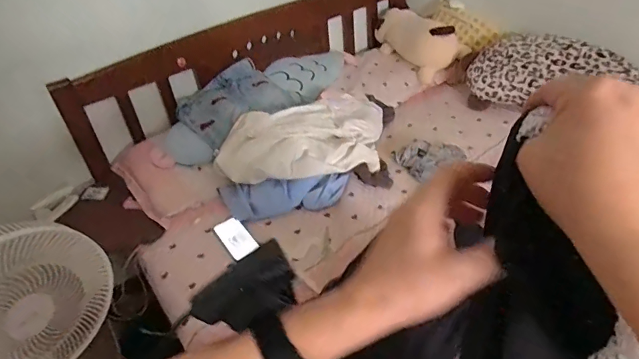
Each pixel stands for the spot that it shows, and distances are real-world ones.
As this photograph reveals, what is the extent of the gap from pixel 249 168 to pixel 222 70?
523 millimetres

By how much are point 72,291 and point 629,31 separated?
189.0 centimetres

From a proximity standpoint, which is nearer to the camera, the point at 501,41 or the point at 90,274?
the point at 90,274

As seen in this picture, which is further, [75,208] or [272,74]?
[272,74]

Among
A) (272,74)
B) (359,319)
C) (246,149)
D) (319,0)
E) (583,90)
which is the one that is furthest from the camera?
(319,0)

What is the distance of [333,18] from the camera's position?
1947 millimetres

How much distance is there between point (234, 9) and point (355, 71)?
55.0 centimetres

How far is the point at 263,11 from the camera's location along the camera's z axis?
5.772ft

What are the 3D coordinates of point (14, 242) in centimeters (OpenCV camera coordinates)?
(-54.9, 11.4, 78.9)

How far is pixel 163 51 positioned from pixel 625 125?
5.066 ft

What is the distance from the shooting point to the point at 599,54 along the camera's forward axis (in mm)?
1424

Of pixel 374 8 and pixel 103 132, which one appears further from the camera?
pixel 374 8

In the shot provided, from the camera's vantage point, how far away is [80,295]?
93.7 cm

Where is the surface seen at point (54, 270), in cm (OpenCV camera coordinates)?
(-52.8, 18.1, 87.4)

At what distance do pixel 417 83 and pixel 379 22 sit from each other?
0.43m

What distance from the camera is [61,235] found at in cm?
86.4

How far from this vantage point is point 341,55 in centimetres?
195.8

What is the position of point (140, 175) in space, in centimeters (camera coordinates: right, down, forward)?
(-59.2, -1.4, 145.4)

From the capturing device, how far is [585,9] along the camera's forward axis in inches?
63.45

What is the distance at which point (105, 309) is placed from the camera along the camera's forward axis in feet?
3.21

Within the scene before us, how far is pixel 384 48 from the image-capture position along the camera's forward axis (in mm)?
2024

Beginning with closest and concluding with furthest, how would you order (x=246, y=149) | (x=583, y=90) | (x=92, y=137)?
(x=583, y=90) → (x=246, y=149) → (x=92, y=137)

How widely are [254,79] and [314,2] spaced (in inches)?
20.06
